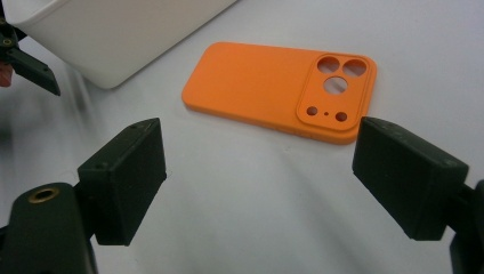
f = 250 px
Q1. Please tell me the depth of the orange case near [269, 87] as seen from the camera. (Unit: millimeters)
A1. 201

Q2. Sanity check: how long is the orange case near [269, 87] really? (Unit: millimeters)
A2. 151

